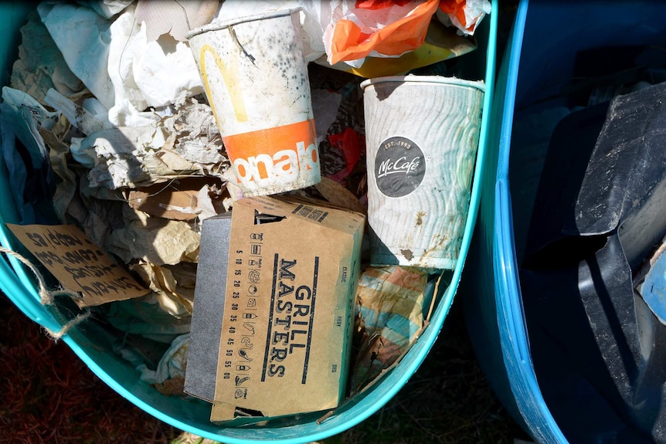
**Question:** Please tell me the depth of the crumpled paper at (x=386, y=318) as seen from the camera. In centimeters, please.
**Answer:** 57.8 centimeters

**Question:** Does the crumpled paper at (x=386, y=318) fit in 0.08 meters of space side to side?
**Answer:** Yes

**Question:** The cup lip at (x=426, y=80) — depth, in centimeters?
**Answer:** 52.4 centimeters

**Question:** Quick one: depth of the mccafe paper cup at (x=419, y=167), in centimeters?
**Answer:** 53.4 centimeters

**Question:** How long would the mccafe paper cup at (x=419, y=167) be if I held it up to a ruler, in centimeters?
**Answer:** 12.5 centimeters

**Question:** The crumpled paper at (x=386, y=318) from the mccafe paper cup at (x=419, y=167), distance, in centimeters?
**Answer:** 11.6 centimeters

